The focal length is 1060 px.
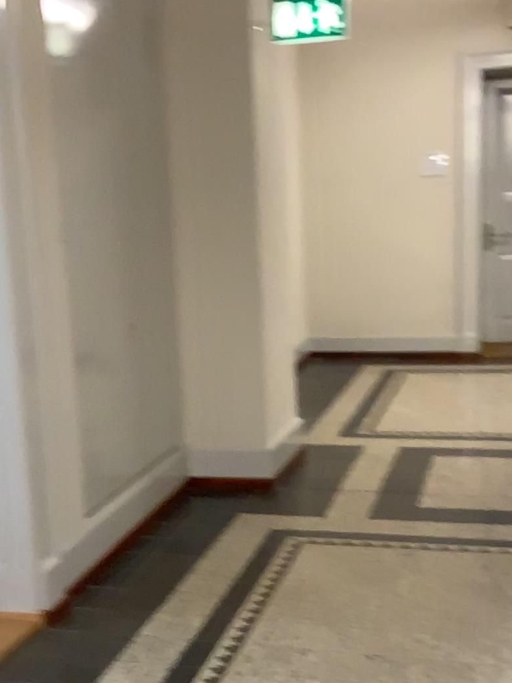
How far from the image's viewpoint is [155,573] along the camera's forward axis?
13.6 ft

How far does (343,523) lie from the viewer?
4625 mm

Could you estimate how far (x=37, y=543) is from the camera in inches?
145

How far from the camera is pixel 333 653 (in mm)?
3378

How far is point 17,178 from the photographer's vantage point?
3.58 m

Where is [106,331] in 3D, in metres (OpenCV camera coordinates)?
(-0.63, -0.04, 4.47)

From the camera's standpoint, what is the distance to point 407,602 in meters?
3.76

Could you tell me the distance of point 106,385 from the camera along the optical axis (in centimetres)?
447

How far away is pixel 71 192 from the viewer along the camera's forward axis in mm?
4118

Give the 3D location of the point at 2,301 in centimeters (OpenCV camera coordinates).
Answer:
(-86, -13, 355)

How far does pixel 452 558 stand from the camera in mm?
4181
